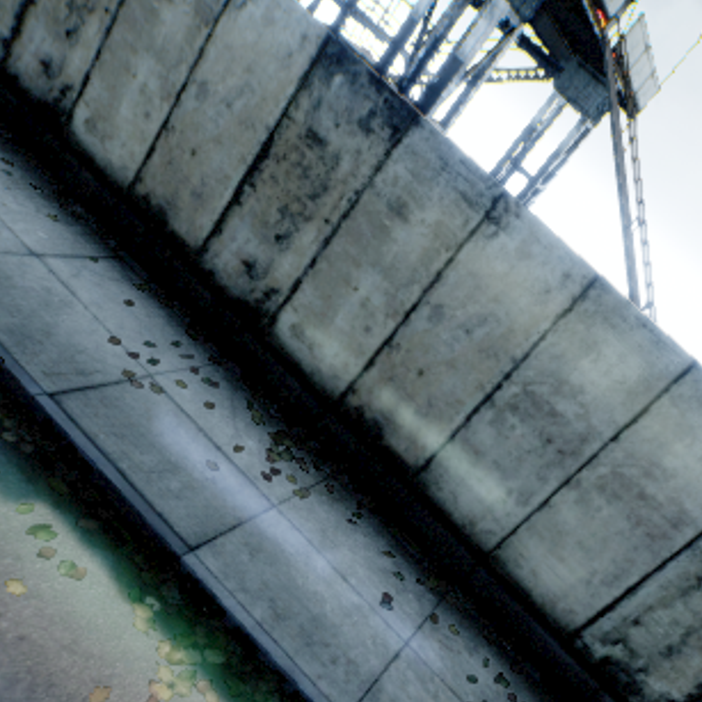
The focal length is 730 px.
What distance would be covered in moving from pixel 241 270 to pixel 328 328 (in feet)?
4.21

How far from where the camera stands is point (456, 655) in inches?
272

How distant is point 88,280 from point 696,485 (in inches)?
263

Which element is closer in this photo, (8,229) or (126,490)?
(126,490)

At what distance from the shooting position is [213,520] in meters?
6.34

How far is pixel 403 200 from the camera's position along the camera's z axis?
788 centimetres

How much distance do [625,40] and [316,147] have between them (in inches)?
461

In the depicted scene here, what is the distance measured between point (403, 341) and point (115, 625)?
13.9ft

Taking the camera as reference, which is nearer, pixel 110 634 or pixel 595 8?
pixel 110 634

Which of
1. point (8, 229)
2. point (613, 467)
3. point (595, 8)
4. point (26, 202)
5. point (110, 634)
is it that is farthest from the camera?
point (595, 8)

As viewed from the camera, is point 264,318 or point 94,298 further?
point 264,318

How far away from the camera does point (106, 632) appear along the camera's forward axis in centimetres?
496

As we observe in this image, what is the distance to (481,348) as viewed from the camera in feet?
25.1

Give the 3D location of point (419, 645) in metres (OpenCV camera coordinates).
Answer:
(0.66, 2.85, 6.68)

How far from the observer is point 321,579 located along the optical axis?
658 cm

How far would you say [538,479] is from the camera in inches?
294

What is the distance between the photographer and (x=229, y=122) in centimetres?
867

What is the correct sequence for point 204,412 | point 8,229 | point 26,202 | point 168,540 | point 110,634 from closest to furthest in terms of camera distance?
point 110,634
point 168,540
point 204,412
point 8,229
point 26,202

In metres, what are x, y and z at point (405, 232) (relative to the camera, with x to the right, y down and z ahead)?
(0.57, -1.17, 7.89)

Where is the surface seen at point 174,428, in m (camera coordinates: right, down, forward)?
(-1.71, 0.79, 7.09)

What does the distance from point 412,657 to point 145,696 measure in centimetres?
270

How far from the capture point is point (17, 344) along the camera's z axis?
6.66 m

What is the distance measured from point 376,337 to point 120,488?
3326mm
